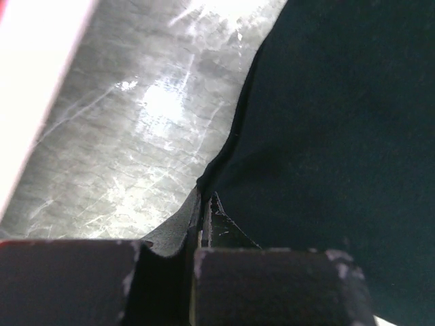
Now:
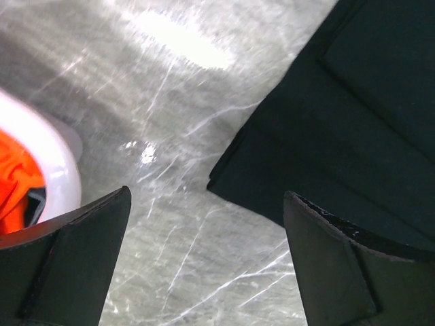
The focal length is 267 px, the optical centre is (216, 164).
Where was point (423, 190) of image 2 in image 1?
out of view
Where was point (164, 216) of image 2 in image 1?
[206, 86]
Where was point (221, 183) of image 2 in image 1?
[296, 29]
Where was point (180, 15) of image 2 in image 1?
out of view
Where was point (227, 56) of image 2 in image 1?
out of view
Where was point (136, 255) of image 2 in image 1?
[166, 147]
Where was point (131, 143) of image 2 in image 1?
out of view
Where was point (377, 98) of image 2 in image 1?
out of view
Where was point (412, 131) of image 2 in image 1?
out of view
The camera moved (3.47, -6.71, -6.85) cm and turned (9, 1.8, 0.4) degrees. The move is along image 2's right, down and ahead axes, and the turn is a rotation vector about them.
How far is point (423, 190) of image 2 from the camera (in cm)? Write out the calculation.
Same point in image 1: out of view, so can't triangulate
Depth ≈ 23.3 cm
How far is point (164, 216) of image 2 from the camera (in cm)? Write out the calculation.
Same point in image 1: (206, 86)
Lens distortion: small
Without the rotation = (206, 86) rotated by (-9, -1.8, -0.4) degrees = (198, 130)
Shift in y = 130 − 216 = -86 px
Pixels from centre = 130 − 164 = -34 px
Depth = (focal length × move down − pixels from centre × move ahead) / shift = (267 × (-6.71) − (-34) × (-6.85)) / (-86) = (-1791.57 − 232.9) / (-86) = -2024.47 / (-86) = 23.5 cm
